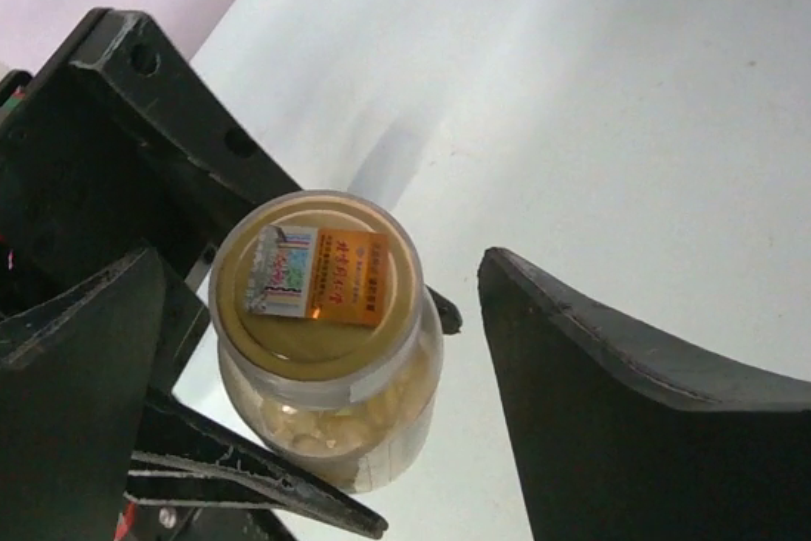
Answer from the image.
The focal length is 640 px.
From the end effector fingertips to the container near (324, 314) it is 38 mm.
